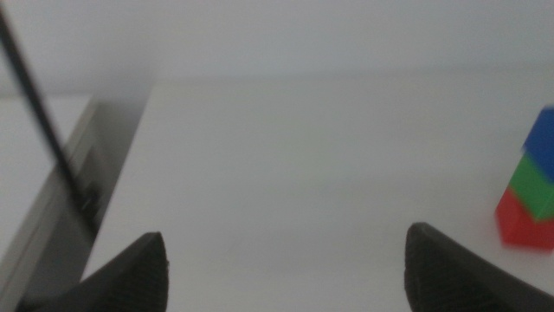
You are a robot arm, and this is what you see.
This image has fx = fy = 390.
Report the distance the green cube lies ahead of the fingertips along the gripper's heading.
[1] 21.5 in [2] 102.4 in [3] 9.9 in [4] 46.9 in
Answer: 3
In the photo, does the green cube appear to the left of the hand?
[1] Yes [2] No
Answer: 2
